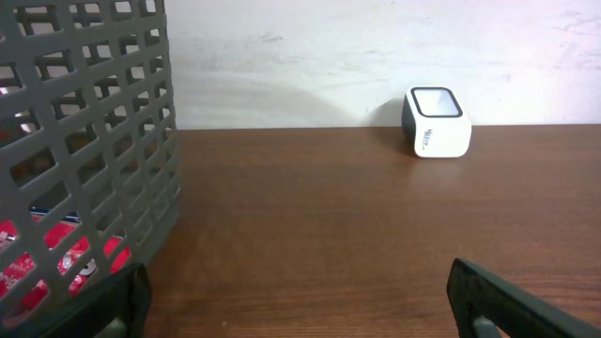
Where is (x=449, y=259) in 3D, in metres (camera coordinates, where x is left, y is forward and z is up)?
(-0.157, 0.323, -0.096)

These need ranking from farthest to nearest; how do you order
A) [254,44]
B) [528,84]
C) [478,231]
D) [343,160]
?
[528,84], [254,44], [343,160], [478,231]

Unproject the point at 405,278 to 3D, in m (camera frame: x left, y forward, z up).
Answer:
(-0.103, 0.302, -0.108)

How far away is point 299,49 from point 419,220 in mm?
367

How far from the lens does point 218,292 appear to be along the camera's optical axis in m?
0.289

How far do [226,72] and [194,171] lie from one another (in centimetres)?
21.1

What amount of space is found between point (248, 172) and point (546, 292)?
38.5cm

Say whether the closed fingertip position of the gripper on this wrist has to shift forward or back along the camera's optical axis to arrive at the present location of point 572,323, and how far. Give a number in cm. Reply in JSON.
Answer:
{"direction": "back", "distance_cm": 3.3}

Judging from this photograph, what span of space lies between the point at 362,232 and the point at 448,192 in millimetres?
158

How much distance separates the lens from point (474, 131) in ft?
1.996

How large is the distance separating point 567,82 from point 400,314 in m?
0.619

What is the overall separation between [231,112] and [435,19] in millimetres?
414

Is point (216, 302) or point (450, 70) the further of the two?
point (450, 70)

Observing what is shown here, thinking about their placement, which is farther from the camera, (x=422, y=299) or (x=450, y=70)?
(x=450, y=70)

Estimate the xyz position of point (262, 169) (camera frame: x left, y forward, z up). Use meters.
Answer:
(0.062, 0.485, 0.001)

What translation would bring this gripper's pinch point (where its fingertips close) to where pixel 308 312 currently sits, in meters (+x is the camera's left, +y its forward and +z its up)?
(-0.007, 0.176, -0.093)

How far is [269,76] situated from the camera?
58.1 cm

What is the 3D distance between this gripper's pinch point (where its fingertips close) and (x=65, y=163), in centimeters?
16.0

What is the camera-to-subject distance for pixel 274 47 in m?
0.555

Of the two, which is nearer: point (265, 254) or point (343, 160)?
point (265, 254)

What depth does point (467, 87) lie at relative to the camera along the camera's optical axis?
1.952 feet

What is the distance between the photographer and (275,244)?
34.4 centimetres

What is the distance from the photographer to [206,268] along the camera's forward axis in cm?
31.3

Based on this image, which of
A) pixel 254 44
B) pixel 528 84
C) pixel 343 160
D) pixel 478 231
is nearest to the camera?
pixel 478 231

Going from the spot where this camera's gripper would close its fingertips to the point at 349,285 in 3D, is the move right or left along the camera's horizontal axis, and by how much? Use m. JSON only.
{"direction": "right", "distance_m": 0.048}

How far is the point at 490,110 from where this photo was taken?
24.39 inches

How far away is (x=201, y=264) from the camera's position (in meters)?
0.318
